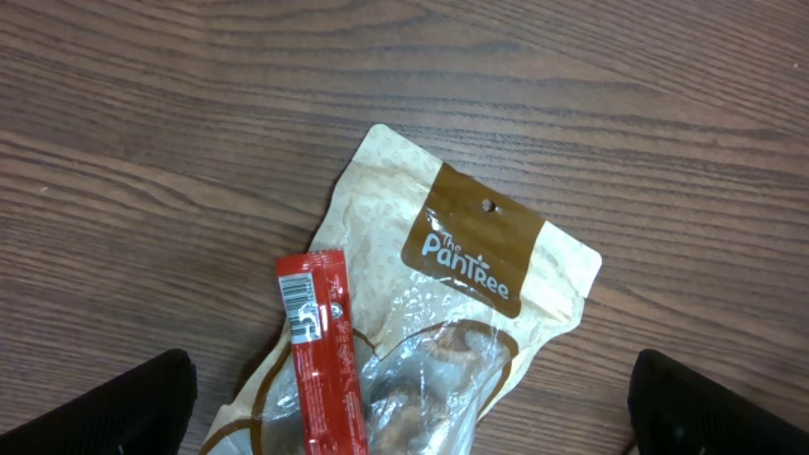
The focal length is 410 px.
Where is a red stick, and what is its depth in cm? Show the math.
Location: (321, 367)
Endpoints: (293, 358), (354, 351)
Size in the image = √((354 − 293)² + (358 − 351)²) = 61 px
Physical size ≈ 2.9 cm
Distance = focal length × physical size / size in the image = 410 × 2.9 / 61 = 19.5 cm
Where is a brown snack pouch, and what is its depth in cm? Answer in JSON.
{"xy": [468, 291], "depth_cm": 20.6}
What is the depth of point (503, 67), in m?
0.234
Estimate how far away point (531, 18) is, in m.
0.236
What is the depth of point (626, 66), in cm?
24.5
